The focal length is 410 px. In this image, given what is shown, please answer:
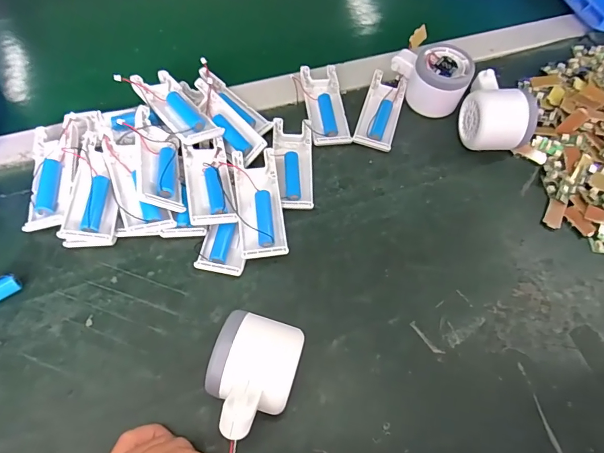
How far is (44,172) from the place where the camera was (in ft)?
1.162

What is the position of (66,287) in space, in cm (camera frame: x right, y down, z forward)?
(-19.1, 5.0, 33.0)

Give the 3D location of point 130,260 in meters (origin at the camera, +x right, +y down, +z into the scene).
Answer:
(-0.146, 0.029, 0.345)

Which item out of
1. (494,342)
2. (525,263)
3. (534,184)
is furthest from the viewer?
(534,184)

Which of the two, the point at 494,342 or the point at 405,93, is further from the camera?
the point at 405,93

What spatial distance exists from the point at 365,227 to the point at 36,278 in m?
0.282

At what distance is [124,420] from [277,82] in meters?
0.351

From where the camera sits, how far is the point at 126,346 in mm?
312

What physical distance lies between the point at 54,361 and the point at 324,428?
0.676ft

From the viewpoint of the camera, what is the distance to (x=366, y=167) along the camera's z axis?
0.410m

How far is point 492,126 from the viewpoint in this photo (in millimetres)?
393

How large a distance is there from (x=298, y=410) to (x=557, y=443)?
191 mm

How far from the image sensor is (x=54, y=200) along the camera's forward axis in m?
0.351

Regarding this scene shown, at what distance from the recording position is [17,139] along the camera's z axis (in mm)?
387

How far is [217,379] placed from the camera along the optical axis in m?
0.257

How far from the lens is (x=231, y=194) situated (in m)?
0.361

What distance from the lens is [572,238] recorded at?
384 mm

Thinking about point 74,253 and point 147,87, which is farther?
point 147,87

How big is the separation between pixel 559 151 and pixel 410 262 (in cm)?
21.0

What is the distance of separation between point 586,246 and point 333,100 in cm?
28.6

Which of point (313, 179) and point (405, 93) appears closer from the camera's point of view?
point (313, 179)

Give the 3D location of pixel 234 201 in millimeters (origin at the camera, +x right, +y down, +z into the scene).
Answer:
(-60, -22, 358)

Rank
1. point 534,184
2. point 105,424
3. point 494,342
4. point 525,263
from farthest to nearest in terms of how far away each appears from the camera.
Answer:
1. point 534,184
2. point 525,263
3. point 494,342
4. point 105,424
